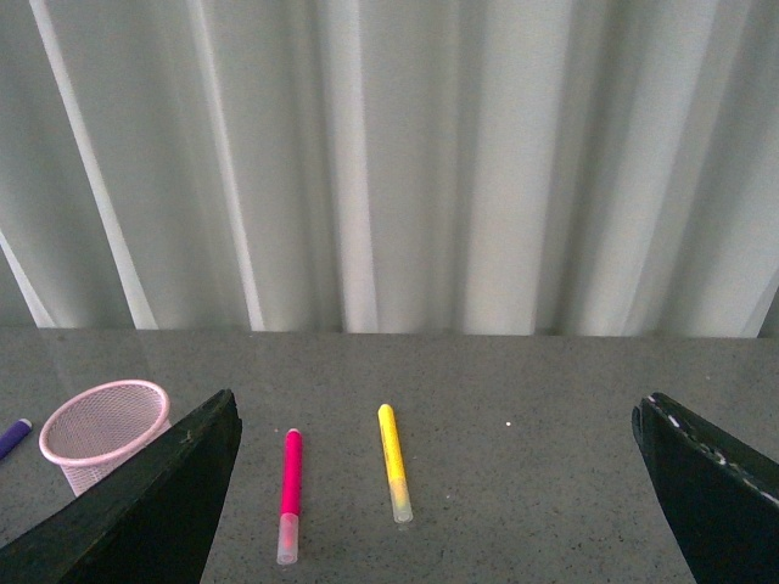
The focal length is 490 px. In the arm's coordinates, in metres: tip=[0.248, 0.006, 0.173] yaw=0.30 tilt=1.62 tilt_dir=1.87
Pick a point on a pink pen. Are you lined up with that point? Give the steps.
Pink pen: pixel (293, 449)
Going straight down, the gripper lands: below the picture
Error right in the picture: about -0.106 m
Error up in the picture: about 0.265 m
Picture right, in the arm's axes = (cos(yaw), sin(yaw)) = (cos(0.30), sin(0.30)) = (0.955, 0.296)
Picture up, in the arm's axes = (-sin(yaw), cos(yaw)) = (-0.296, 0.955)
Move = error right * picture right + error up * picture up = -0.106 * (0.955, 0.296) + 0.265 * (-0.296, 0.955) = (-0.180, 0.222) m
Target = tip + move = (0.248, 0.006) + (-0.180, 0.222) = (0.068, 0.228) m
Distance to move = sqrt((-0.180)^2 + 0.222^2) = 0.286 m
Lined up (within 0.02 m)? 0.286 >= 0.02, so no
